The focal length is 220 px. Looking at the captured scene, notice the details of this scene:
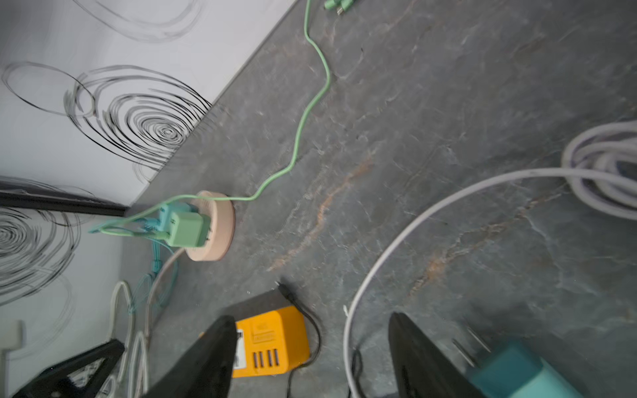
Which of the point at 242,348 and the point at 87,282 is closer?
the point at 242,348

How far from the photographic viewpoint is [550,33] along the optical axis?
0.143 meters

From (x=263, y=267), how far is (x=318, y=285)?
86mm

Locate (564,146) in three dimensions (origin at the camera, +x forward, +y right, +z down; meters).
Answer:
(0.131, 0.149, -0.028)

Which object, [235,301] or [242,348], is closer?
[242,348]

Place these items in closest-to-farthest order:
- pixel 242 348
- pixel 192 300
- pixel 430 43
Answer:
1. pixel 430 43
2. pixel 242 348
3. pixel 192 300

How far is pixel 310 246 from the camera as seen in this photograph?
0.238 m

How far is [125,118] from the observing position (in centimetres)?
50.0

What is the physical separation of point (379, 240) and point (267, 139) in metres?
0.205

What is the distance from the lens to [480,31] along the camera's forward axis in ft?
0.553

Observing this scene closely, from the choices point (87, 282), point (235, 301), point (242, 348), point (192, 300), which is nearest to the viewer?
point (242, 348)

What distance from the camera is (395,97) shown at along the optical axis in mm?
204

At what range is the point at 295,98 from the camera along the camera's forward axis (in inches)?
11.47

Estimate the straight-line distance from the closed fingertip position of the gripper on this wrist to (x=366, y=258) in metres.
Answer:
0.113

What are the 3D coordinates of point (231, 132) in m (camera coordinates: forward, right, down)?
(0.383, -0.137, -0.105)

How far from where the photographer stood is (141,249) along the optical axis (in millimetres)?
585

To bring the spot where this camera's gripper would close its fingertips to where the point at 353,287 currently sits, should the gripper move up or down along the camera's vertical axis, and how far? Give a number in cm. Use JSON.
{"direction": "down", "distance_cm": 2.5}

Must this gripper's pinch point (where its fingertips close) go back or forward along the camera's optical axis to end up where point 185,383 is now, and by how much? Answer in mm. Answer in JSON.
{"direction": "back", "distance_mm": 35}

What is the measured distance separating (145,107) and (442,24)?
56.1 cm

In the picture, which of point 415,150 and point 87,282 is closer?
point 415,150

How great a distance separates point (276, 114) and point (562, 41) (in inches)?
10.64

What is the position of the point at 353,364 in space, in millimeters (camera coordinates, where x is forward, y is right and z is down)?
(189, 36, 133)

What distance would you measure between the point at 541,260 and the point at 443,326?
0.229 ft

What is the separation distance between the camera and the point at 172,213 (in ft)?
0.982

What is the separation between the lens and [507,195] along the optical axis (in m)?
0.144

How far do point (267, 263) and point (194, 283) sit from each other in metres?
0.191

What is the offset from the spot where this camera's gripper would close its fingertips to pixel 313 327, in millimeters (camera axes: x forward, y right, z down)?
(126, 3, 70)
